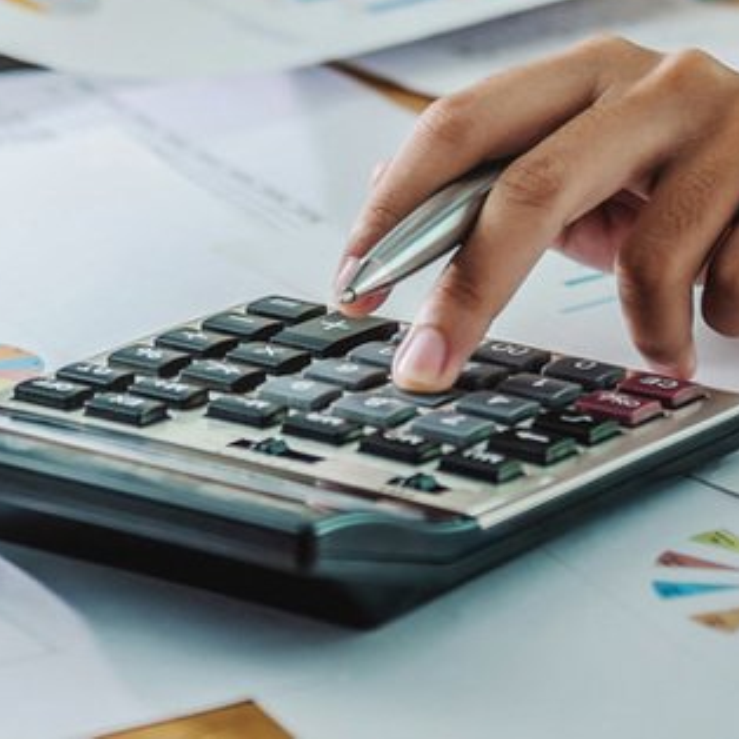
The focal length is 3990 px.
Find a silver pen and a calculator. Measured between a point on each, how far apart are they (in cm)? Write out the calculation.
Silver pen: pixel (424, 234), depth ≈ 82.9 cm
Calculator: pixel (293, 457), depth ≈ 77.3 cm
Difference across the image ≈ 5.1 cm
Depth difference = 82.9 − 77.3 = 5.6 cm
Distance = √(difference across the image² + depth difference²) = √(5.1² + 5.6²) = 7.6 cm
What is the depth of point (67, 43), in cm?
102.2
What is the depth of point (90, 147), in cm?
99.9
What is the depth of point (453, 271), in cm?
82.2
